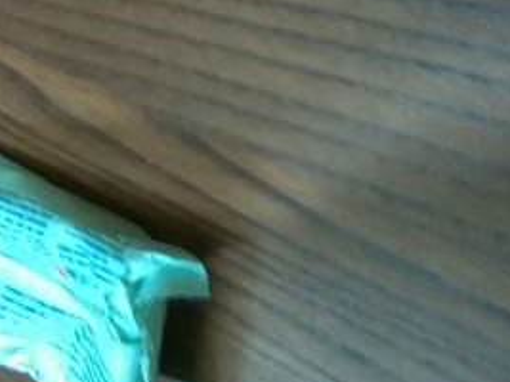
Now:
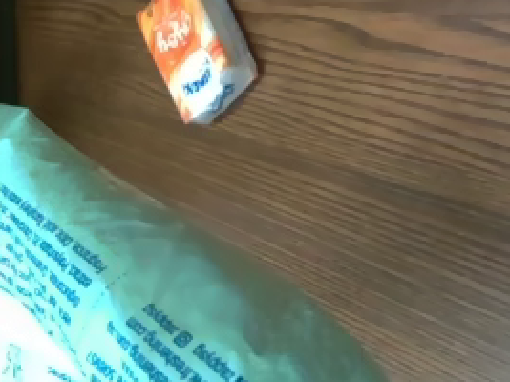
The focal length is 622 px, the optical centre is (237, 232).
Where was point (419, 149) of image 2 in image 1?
hidden
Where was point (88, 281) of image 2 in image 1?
moved
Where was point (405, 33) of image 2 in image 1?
[97, 114]
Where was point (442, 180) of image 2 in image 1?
hidden
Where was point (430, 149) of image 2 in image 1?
hidden
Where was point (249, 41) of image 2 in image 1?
out of view
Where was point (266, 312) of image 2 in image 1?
moved
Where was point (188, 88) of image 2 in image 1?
out of view
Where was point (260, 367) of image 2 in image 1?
moved
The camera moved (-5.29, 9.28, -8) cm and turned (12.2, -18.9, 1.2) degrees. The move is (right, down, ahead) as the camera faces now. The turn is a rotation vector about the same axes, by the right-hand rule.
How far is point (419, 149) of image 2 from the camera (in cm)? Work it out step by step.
Match in image 1: hidden, so can't triangulate
Depth by eye ~ 27.3 cm
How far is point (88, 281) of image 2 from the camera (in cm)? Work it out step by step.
Match in image 1: it moved, so can't triangulate
Depth by eye ~ 8.0 cm
